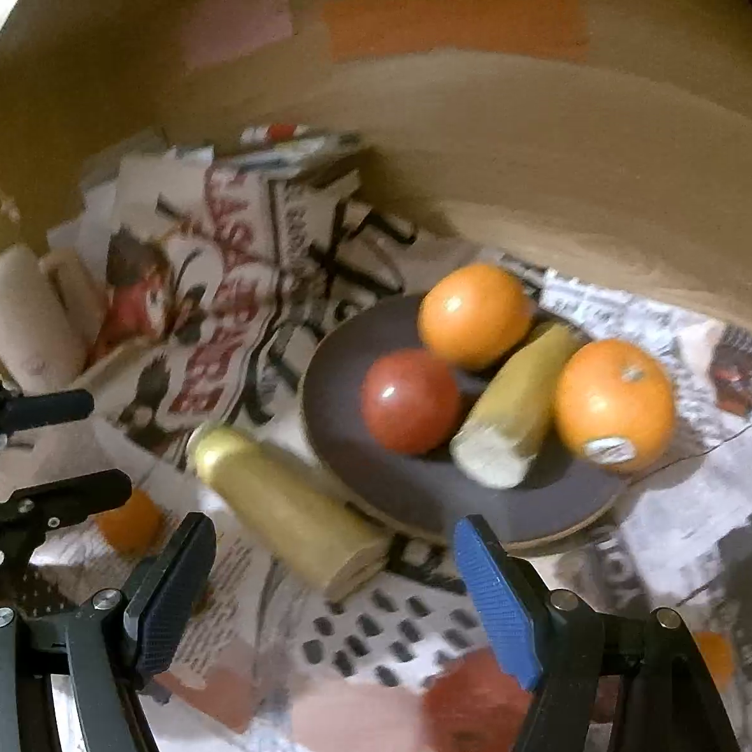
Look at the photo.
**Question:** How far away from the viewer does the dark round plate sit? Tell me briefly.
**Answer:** Close to 24.4 cm.

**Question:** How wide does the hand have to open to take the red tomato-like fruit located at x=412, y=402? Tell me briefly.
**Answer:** Looks like 4.8 cm.

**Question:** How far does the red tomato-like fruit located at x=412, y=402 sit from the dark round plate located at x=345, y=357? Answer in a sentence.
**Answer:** I get 8.4 cm.

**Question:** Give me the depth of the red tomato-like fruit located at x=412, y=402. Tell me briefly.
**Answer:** Close to 17.1 cm.

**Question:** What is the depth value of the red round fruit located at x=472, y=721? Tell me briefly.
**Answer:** Somewhere near 8.7 cm.

